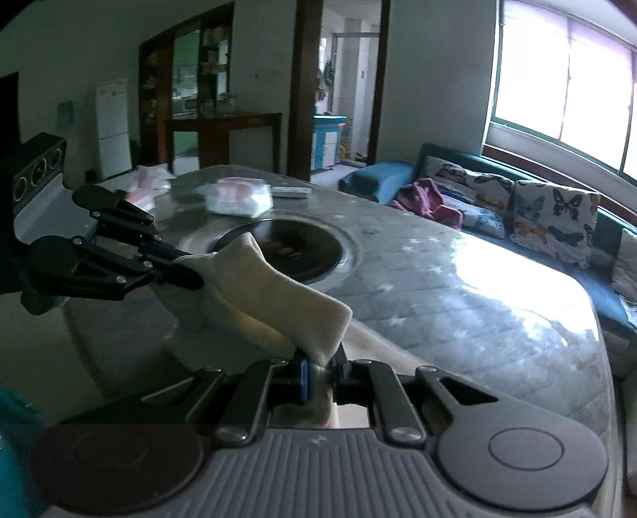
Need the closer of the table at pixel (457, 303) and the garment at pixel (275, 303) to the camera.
garment

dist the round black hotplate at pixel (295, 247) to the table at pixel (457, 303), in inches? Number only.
11.2

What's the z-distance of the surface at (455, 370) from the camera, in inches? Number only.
11.7

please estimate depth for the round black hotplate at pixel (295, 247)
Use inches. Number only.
20.2

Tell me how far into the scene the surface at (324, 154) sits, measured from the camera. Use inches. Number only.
130.9

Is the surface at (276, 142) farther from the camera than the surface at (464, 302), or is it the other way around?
surface at (276, 142)

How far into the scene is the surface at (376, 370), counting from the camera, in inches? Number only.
3.7

